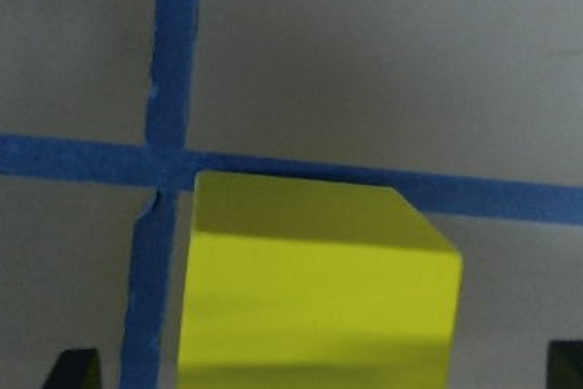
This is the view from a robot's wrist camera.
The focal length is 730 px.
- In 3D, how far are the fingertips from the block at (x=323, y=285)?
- That's about 3.6 centimeters.
